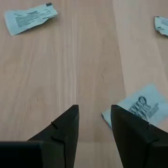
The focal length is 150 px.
Q: distance left right from fingers to the packet at (x=140, y=108)?
A: right 1.8 in
